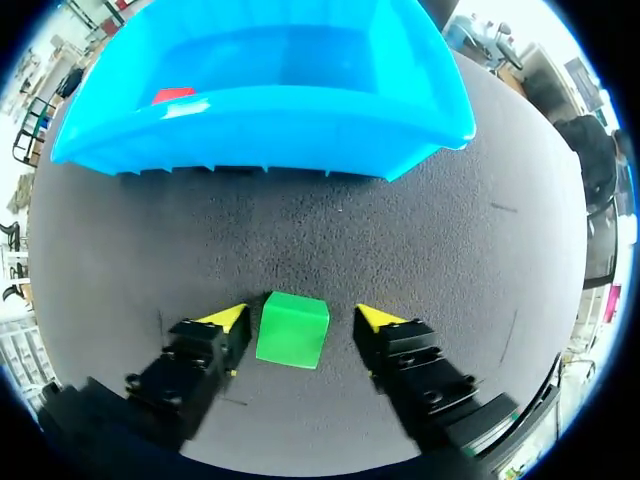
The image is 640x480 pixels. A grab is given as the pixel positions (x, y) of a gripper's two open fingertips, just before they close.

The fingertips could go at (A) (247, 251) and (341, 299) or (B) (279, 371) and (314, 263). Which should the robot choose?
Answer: B

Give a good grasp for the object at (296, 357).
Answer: [[247, 311], [341, 332]]

